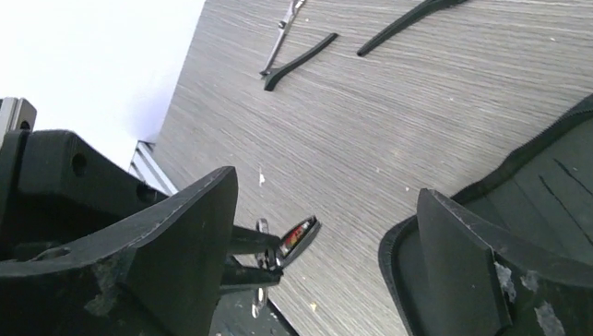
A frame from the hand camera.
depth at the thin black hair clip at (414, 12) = 0.32 m
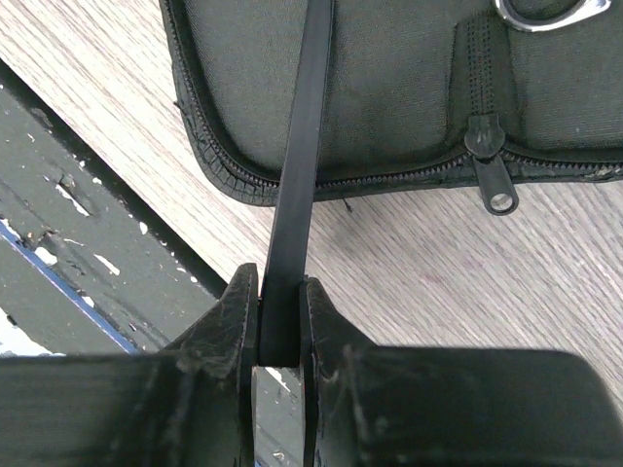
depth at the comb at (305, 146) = 0.13 m
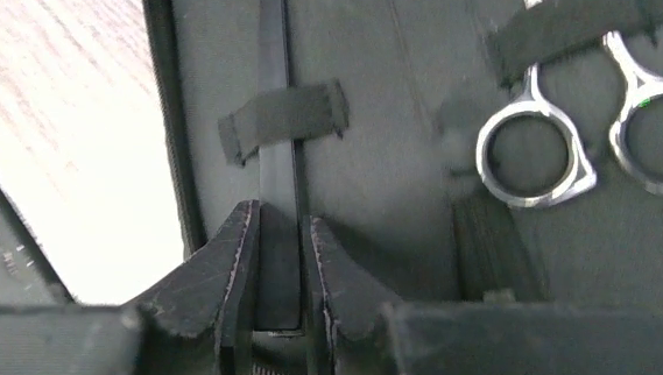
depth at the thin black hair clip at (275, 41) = 0.17 m
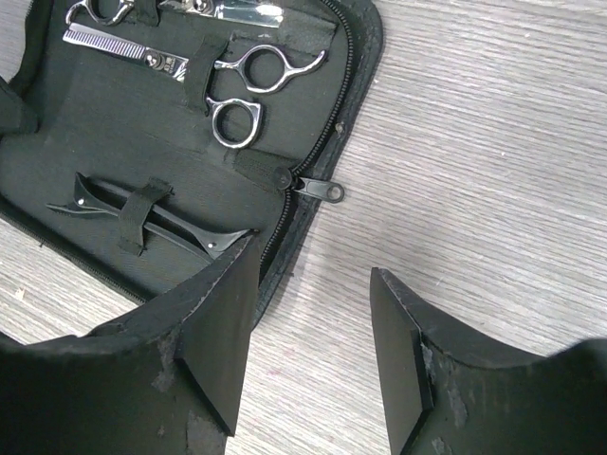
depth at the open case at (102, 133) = 0.25 m
